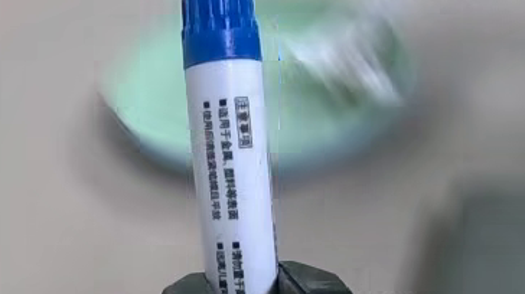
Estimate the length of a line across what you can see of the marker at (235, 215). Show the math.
Real size ≈ 1.2 cm
Edge pixels: (201, 218), (272, 212)
Size in the image = sqrt((272 - 201)^2 + (218 - 212)^2) = 71 px
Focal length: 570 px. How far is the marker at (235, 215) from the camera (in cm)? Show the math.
Depth = focal length * real size / size in the image = 570 * 1.2 / 71 = 9.6 cm
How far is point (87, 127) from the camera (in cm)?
39.0
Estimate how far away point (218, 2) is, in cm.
9.3
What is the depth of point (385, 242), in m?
0.28
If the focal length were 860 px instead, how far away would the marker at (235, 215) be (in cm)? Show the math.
Depth = focal length * real size / size in the image = 860 * 1.2 / 71 = 14.5 cm
